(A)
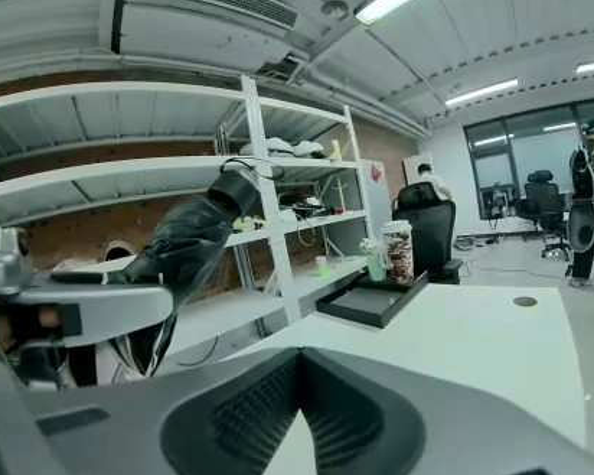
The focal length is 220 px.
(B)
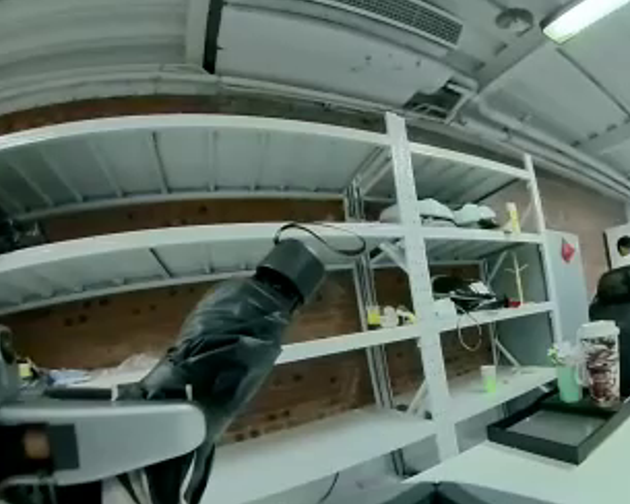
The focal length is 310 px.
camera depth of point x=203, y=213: 1.77 m
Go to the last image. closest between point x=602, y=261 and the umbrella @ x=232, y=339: the umbrella @ x=232, y=339
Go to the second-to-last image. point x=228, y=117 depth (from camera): 1.43 m
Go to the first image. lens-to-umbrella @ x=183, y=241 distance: 0.15 m
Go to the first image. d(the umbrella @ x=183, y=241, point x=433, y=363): 0.40 m
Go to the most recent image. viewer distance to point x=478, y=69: 2.15 m
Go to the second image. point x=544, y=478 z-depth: 0.29 m
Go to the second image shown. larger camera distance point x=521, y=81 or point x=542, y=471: point x=521, y=81
